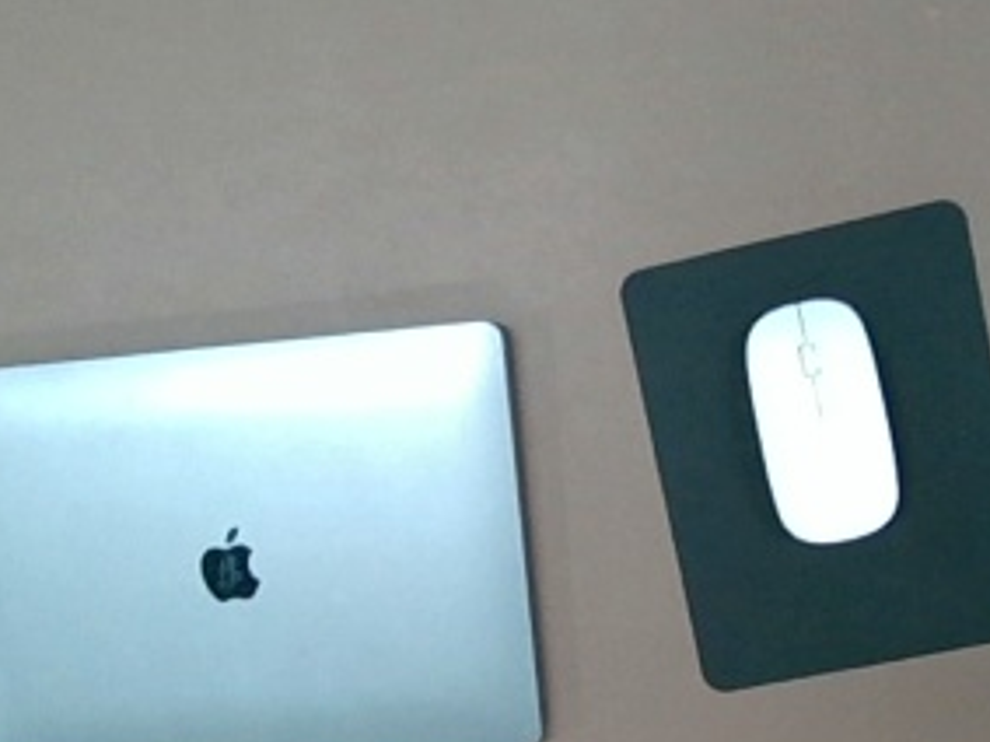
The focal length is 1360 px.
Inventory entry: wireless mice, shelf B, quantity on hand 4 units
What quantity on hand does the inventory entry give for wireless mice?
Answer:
The entry gives a quantity of 4 units on hand.
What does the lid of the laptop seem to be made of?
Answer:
Silver-coloured metal
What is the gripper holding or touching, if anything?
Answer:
Nothing visible; no gripper in view
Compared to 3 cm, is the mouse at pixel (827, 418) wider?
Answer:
yes
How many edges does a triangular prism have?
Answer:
Nine edges
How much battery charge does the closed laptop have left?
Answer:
The photo can't show how much charge the laptop has left.
